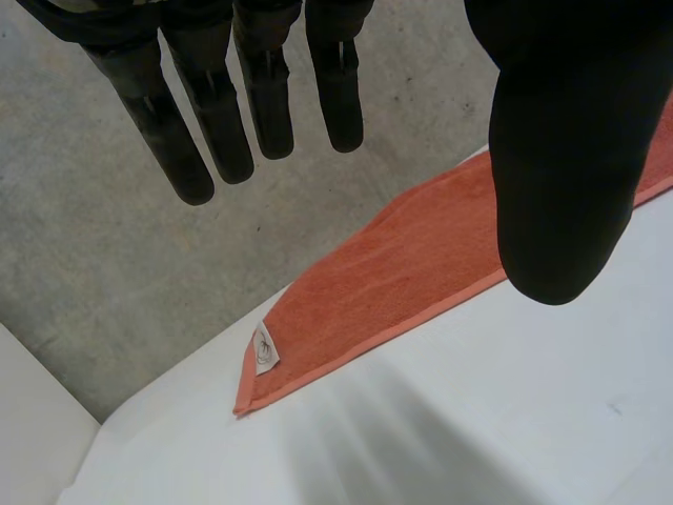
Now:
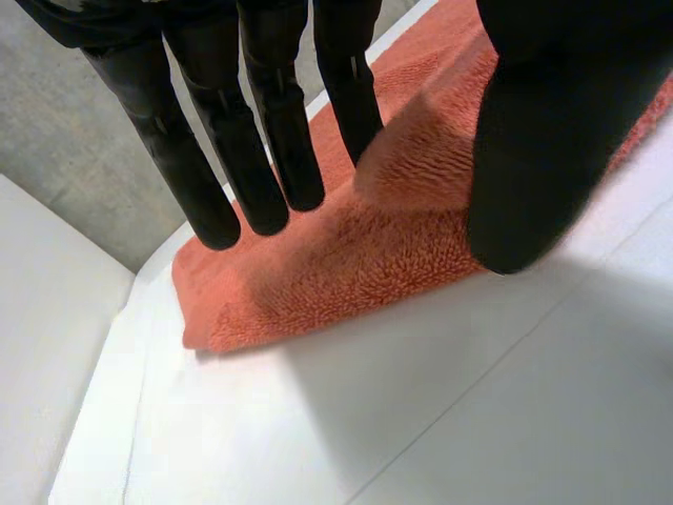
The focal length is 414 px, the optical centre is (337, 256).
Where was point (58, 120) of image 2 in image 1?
[65, 278]
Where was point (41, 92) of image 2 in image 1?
[57, 254]
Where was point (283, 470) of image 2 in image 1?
out of view
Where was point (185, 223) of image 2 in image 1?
[159, 377]
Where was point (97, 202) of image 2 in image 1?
[81, 351]
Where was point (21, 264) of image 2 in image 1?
out of view
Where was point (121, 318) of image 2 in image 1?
[69, 490]
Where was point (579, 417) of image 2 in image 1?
out of view
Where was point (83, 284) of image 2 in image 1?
[43, 445]
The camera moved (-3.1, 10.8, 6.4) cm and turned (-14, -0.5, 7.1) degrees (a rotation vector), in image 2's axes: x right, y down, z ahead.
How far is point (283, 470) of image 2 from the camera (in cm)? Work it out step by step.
Same point in image 1: out of view, so can't triangulate
Depth ≈ 15.9 cm
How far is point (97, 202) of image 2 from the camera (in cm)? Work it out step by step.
Same point in image 1: (81, 351)
Lens distortion: small
Without the rotation = (81, 351) rotated by (14, 0.5, -7.1) degrees = (101, 278)
Shift in y = 278 − 202 = 76 px
Pixels from centre = 278 − 256 = 22 px
Depth = (focal length × move down − pixels from centre × move ahead) / shift = (414 × 10.8 − 22 × 6.4) / 76 = (4471.2 − 140.8) / 76 = 4330.4 / 76 = 57.0 cm
